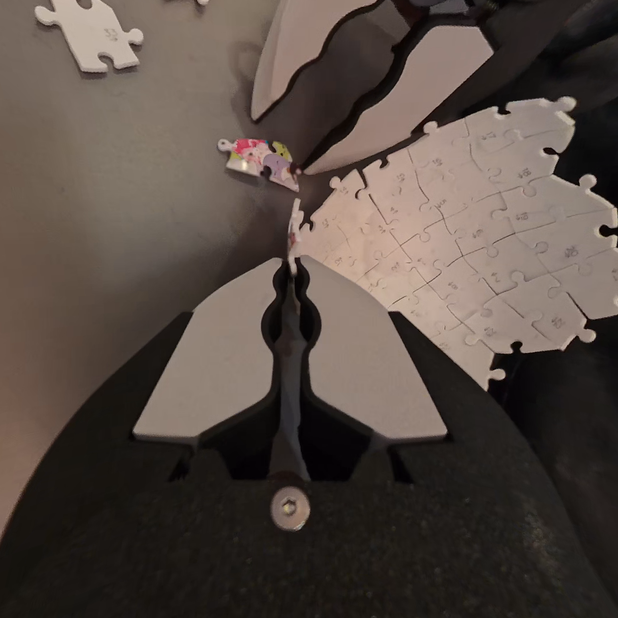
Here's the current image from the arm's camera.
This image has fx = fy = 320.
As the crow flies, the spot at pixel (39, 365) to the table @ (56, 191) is 0.063 m.
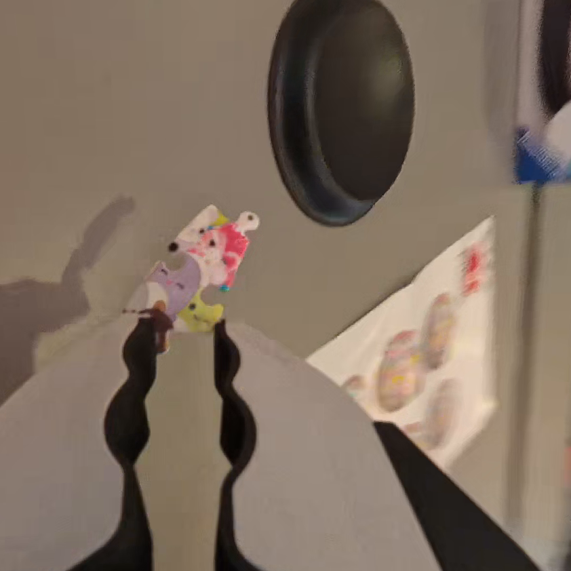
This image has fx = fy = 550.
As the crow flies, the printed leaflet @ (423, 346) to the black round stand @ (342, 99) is 0.159 m.
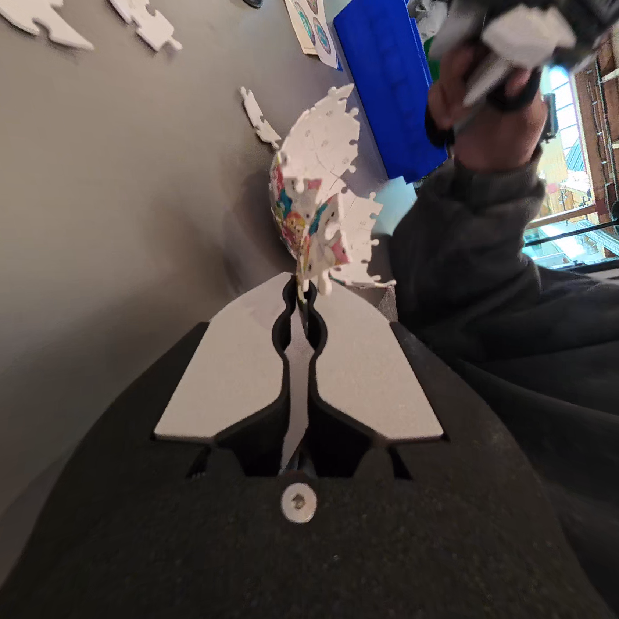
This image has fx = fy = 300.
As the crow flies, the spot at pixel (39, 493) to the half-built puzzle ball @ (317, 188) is 0.153 m.
